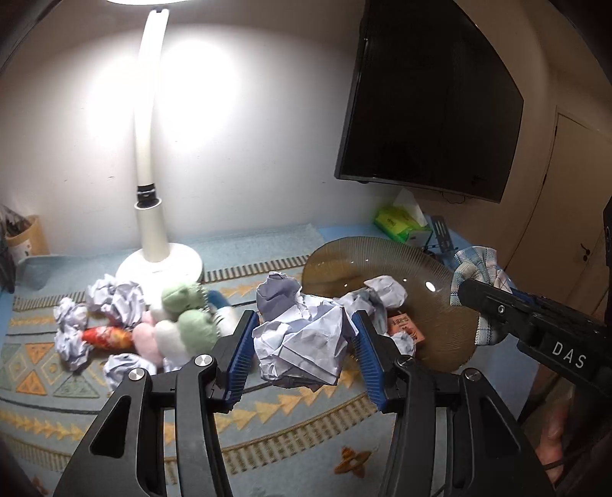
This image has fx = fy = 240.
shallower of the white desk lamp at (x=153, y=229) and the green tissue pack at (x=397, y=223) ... The white desk lamp
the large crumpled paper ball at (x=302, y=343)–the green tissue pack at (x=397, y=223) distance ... 53.3 cm
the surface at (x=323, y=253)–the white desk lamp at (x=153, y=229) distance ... 26.7 cm
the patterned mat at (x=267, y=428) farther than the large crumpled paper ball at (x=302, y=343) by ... 10.3 cm
